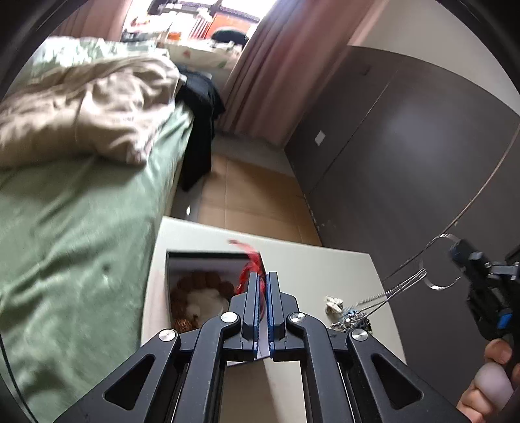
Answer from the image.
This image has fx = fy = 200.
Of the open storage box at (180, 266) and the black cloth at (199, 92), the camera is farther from the black cloth.
